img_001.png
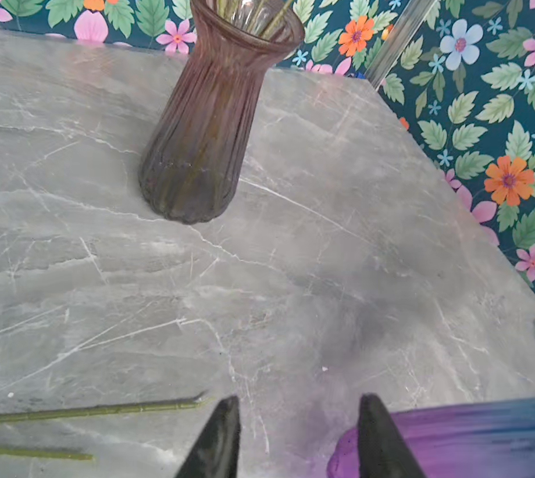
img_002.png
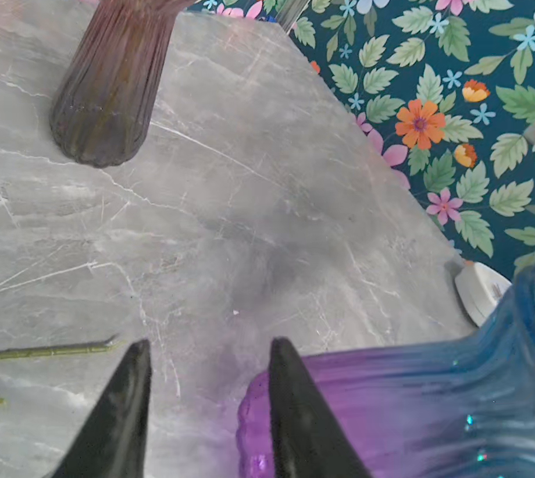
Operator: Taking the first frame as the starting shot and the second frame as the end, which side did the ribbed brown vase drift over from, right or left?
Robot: right
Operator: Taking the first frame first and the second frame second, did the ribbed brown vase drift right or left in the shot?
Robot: left
